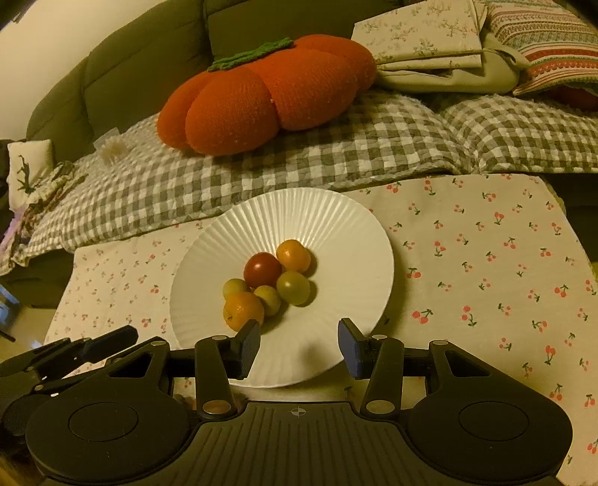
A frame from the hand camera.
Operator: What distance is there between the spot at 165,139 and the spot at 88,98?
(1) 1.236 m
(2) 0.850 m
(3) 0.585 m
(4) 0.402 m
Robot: 2
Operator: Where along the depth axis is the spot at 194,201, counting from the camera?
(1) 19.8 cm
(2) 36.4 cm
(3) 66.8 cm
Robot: 2
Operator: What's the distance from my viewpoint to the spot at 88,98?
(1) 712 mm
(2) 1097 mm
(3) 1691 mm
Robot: 1
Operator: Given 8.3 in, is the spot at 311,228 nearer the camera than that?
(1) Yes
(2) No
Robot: 2
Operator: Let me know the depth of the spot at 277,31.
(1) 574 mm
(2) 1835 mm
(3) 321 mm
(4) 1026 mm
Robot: 1
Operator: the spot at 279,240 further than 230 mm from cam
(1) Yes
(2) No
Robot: 1
